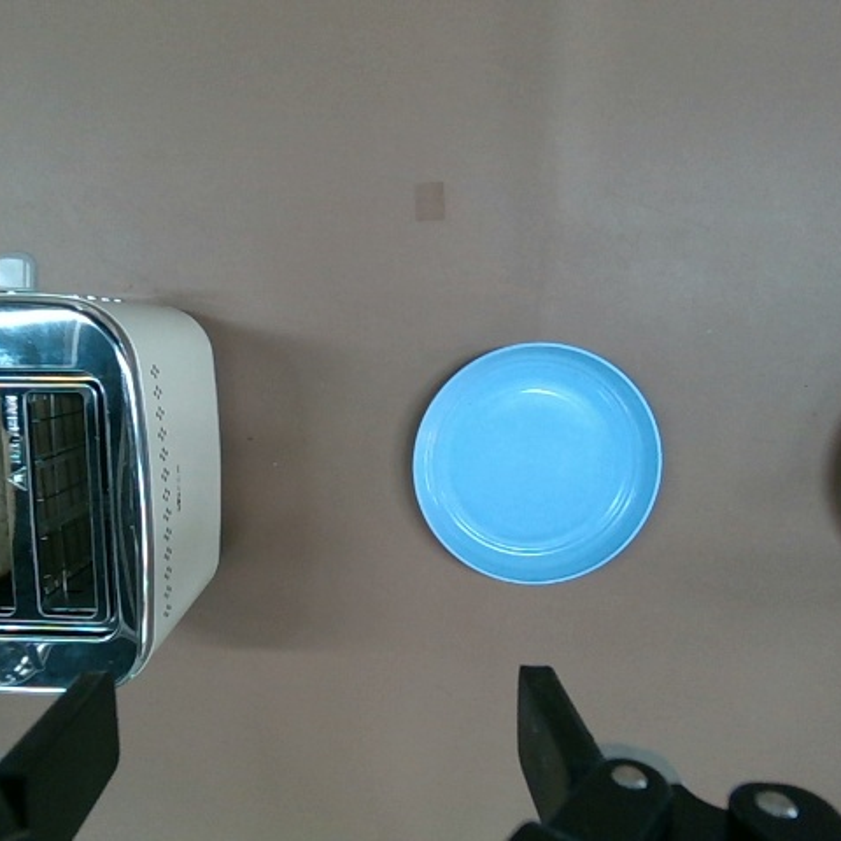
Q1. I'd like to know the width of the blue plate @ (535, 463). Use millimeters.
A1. It measures about 200 millimeters.

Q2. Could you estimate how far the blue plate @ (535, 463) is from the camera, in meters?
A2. 0.560 meters or so.

